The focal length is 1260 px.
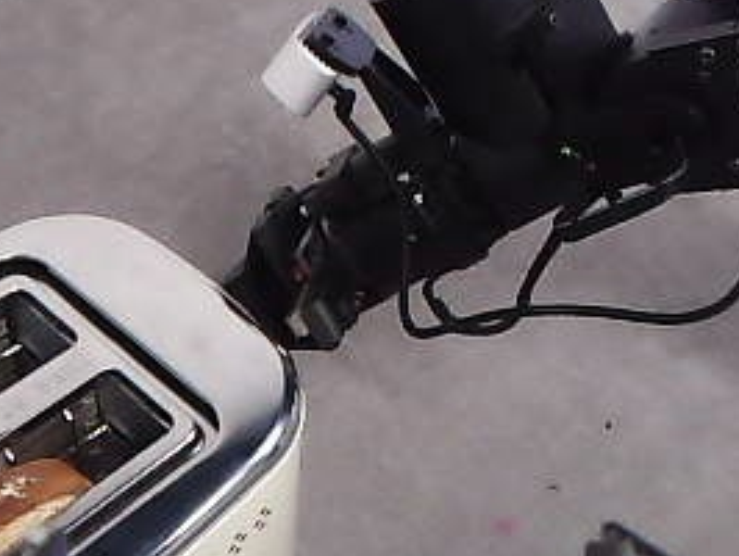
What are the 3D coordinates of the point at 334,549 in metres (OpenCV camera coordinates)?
(-0.017, 0.132, 0.607)

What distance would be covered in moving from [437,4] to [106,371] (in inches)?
7.03

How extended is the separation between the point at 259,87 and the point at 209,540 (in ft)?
1.567

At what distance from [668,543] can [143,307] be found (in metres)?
0.306

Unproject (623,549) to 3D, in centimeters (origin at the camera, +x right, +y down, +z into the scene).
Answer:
(2.5, 2.7, 12.4)

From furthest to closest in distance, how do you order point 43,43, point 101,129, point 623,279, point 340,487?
point 43,43
point 101,129
point 623,279
point 340,487

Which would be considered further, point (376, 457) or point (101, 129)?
point (101, 129)

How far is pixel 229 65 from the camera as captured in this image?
85.8cm

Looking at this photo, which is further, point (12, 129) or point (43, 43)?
point (43, 43)

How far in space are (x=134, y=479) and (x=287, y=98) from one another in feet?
0.580

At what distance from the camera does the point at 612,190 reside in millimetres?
512

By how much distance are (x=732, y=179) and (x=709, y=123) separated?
0.084 feet

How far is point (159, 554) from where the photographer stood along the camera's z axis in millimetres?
399

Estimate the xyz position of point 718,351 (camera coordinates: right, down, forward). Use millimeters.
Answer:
(195, 42, 714)

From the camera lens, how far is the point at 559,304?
0.731 m

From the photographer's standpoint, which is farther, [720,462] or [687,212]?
[687,212]

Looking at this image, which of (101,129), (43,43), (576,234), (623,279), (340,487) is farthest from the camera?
(43,43)

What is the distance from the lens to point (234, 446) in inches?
16.71

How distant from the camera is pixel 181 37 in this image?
2.871 ft

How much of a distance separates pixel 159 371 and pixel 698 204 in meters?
0.460

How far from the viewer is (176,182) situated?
774mm

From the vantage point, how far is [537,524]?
626 mm

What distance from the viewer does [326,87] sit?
0.505 metres
